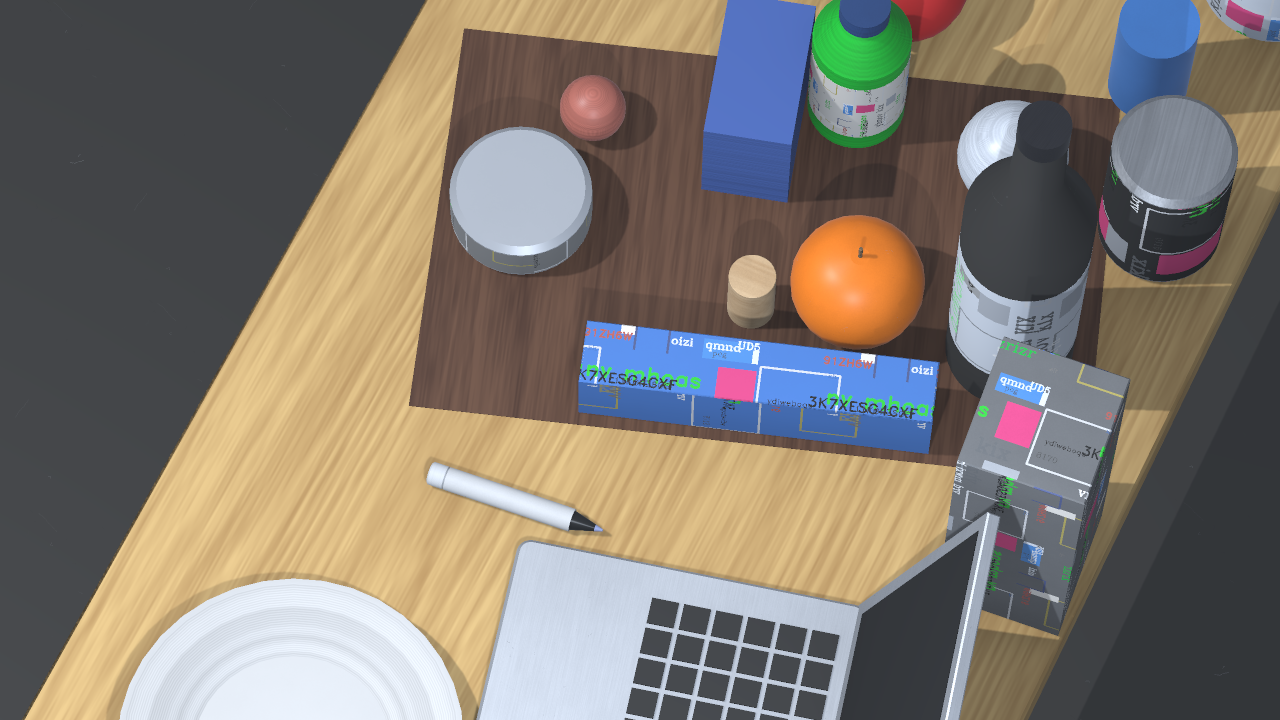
Please report the distance between the lens and the cylinder seen at <1153, 51>.
(A) 1.75 m
(B) 3.47 m
-> B
Let me know the depth of the point at <1103, 217>.
(A) 5.77 m
(B) 3.48 m
(C) 9.57 m
-> B
How distant is the can seen at <1167, 188> from the cylinder seen at <1153, 51>?
(A) 0.21 m
(B) 0.11 m
-> B
How much is the distance from the point at <1103, 217> to the bottle seen at <1021, 250>?
(A) 0.09 m
(B) 0.21 m
-> B
How much distance separates the camera from the can seen at <1167, 188>?
(A) 3.40 m
(B) 2.33 m
-> A
How far into the scene is the bottle seen at <1021, 250>, counting from the camera?
(A) 1.15 m
(B) 1.63 m
(C) 2.31 m
(D) 3.28 m
-> D
From the point at <1150, 92>, how far is the point at <877, 645>?
(A) 0.83 m
(B) 0.40 m
-> B
